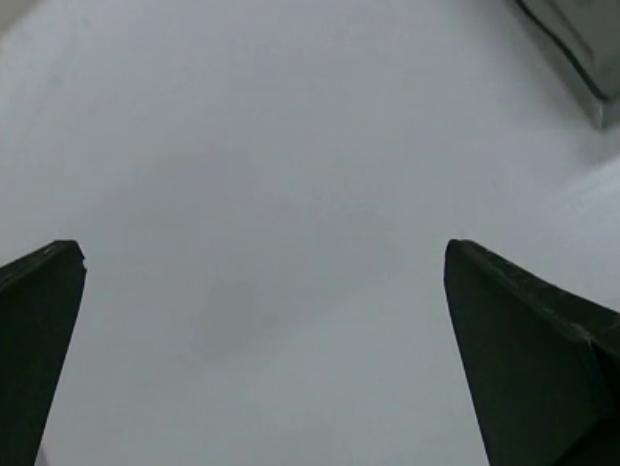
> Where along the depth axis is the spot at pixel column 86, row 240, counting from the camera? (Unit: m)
0.464 m
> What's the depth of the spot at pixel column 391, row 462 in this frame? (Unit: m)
0.355 m
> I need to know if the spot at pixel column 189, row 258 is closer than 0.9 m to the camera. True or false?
true
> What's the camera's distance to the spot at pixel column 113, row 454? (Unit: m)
0.427 m
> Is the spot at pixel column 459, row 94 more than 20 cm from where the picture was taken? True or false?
true
